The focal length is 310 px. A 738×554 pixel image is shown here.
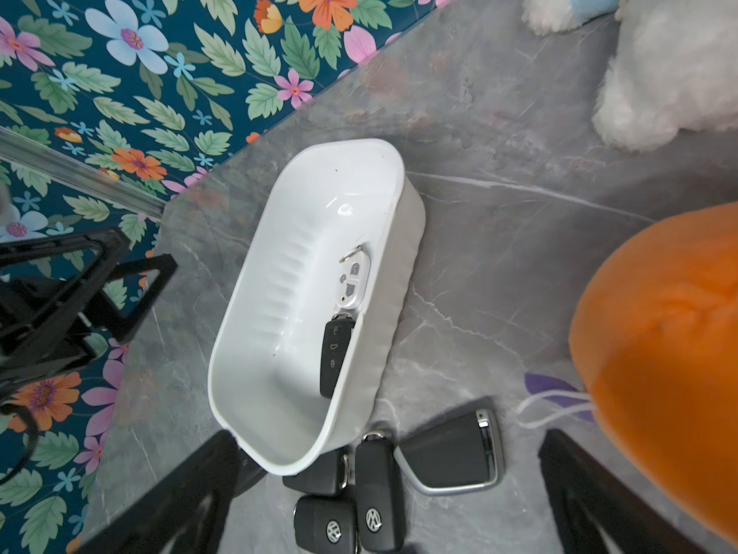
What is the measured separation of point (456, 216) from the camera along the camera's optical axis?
0.259 meters

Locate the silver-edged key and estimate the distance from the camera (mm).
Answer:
[455, 455], 202 mm

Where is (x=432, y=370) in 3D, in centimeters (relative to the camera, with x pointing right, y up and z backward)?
(4.9, -6.6, -23.8)

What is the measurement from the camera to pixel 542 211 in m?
0.221

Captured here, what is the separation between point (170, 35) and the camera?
1.355 feet

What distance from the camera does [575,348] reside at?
13.7cm

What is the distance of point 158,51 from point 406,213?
1.484 ft

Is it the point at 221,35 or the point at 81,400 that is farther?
the point at 81,400

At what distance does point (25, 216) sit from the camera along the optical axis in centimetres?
57.0

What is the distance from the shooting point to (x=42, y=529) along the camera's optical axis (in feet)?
1.743

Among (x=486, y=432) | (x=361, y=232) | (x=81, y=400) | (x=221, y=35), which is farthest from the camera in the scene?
(x=81, y=400)

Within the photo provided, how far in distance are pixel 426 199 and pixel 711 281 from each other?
20.8 centimetres

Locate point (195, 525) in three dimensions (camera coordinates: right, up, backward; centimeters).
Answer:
(-4.4, -5.9, -8.2)

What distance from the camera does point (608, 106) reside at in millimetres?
189

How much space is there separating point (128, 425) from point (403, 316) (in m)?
0.500

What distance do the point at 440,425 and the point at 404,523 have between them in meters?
0.071

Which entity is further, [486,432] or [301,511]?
[301,511]

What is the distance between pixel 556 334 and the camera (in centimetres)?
19.6
